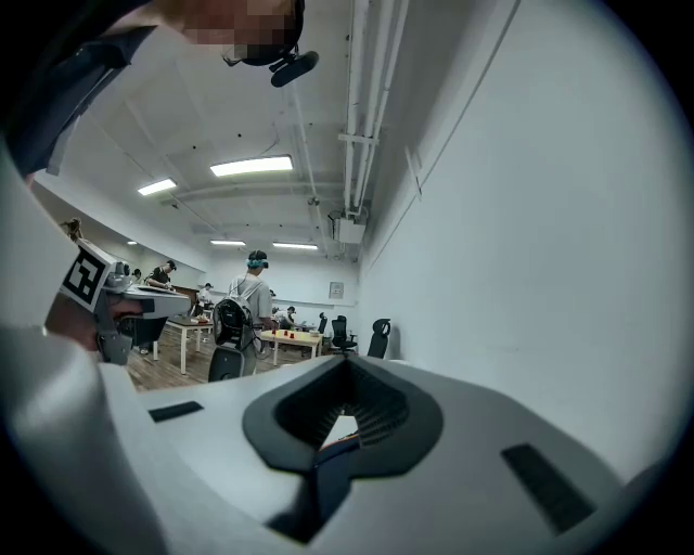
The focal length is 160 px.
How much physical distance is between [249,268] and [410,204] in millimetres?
1566

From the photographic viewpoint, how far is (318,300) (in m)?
4.91

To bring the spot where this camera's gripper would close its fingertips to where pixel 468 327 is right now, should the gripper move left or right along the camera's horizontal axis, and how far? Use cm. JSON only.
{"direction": "right", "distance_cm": 52.5}

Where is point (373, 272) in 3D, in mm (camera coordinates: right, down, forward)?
(470, -67, 2924)

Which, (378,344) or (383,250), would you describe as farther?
(383,250)

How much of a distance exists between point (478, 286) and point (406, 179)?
1377 millimetres

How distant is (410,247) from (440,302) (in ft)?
2.07

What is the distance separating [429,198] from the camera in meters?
0.99

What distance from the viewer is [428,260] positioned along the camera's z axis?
1.00m

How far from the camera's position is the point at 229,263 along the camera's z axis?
486.4cm

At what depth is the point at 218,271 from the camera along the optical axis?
4.80m

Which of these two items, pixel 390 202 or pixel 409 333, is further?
pixel 390 202

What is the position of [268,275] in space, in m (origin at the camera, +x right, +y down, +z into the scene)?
(-2.523, -0.015, 4.927)

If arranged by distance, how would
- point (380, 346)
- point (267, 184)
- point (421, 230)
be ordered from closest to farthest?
point (421, 230) < point (380, 346) < point (267, 184)

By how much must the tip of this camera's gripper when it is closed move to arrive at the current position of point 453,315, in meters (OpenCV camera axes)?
(0.523, 0.140, 0.596)

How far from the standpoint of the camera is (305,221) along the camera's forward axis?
4012 millimetres

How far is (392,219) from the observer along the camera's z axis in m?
1.94

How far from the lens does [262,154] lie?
221.3 cm

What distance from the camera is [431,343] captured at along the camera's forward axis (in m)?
0.87

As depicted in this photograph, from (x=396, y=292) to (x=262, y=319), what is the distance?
1.28 m

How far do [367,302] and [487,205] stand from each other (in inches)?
116.89

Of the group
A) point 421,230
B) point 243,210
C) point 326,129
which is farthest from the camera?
point 243,210

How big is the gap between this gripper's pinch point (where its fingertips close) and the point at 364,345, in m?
3.32

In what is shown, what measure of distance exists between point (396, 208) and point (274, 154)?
222.1 centimetres

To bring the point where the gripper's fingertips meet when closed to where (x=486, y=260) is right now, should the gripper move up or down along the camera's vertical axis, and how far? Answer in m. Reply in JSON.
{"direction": "up", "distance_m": 0.114}

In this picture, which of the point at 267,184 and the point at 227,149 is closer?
the point at 227,149

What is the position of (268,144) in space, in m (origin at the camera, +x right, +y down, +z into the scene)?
(-1.266, -2.111, 2.051)
